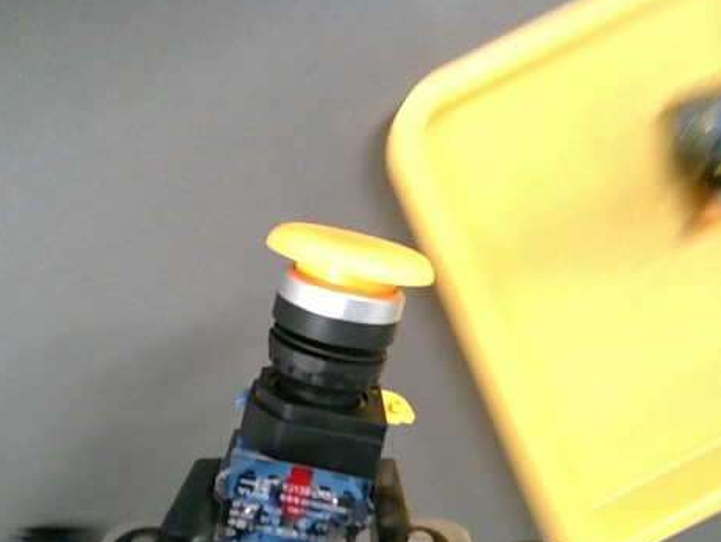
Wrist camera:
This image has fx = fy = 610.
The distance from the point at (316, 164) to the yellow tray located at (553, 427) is 23 centimetres.
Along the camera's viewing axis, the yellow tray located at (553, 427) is 40 centimetres out.
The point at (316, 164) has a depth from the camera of 34 centimetres.
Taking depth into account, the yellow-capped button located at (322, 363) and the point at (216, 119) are 23 centimetres apart.
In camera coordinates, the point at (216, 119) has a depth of 33 centimetres.
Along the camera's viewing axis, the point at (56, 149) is 32 centimetres out.
